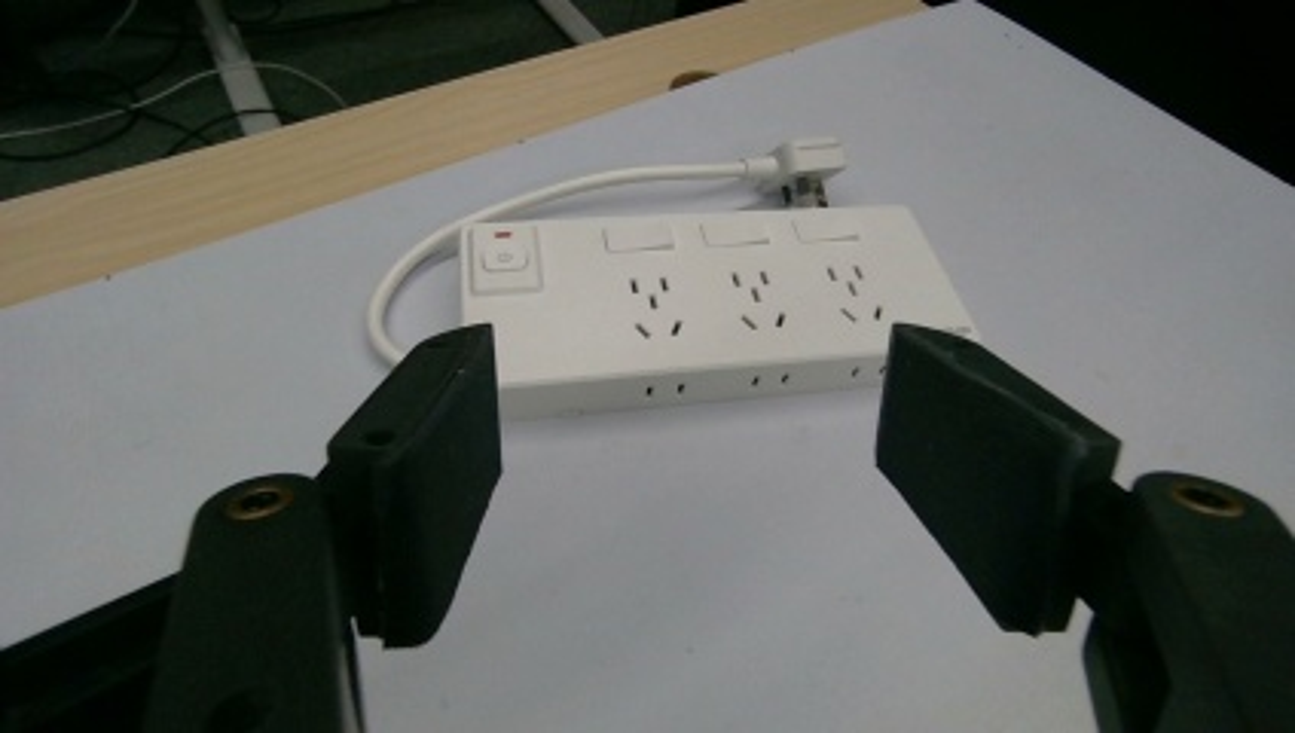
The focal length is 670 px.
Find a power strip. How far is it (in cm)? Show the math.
Pixel: (655, 313)
Endpoints: (466, 323), (954, 290)
Apparent span = sqrt((954 - 466)^2 + (323 - 290)^2) = 489 px
True span: about 20.7 cm
Distance = focal length * true span / apparent span = 670 * 20.7 / 489 = 28.4 cm
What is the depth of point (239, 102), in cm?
141.2
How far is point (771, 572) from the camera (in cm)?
23.4
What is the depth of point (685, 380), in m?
0.26
